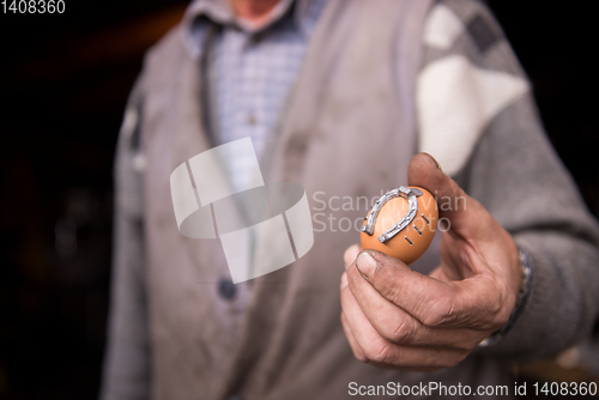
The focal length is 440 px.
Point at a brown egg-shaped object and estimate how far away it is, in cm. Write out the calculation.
Position in the image: (401, 224)
Endpoints: (364, 248), (434, 197)
Size in pixels = sqrt((434 - 364)^2 + (248 - 197)^2) = 87 px
True size: about 5.2 cm
Distance from the camera = focal length * true size / size in pixels = 440 * 5.2 / 87 = 26.3 cm
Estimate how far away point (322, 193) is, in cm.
38.2
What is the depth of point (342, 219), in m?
0.37
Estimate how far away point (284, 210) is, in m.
0.37
